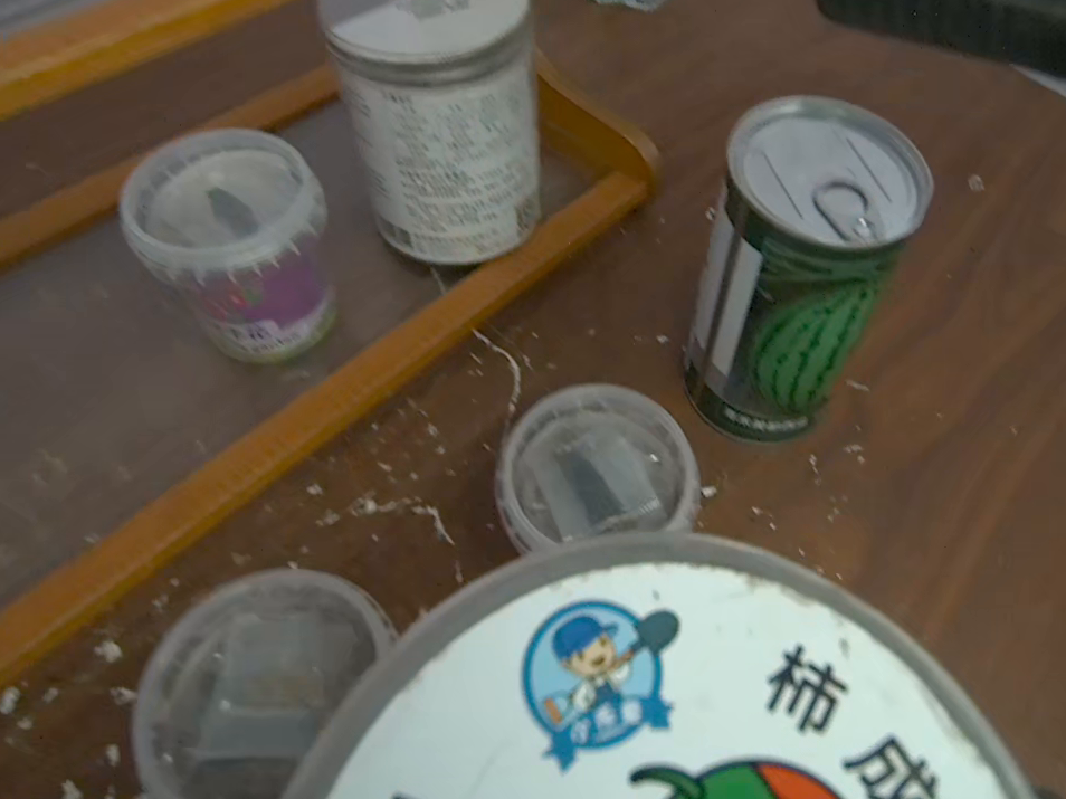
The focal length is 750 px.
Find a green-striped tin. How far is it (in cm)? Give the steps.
Location: (828, 186)
Edges: (773, 440), (844, 102)
Size in pixels = √((844 - 773)² + (440 - 102)²) = 345 px
Real size ≈ 13.2 cm
Distance from the camera = focal length · real size / size in pixels = 750 · 13.2 / 345 = 28.7 cm
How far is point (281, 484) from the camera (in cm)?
31.1
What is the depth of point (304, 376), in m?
0.33
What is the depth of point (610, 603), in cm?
8.2
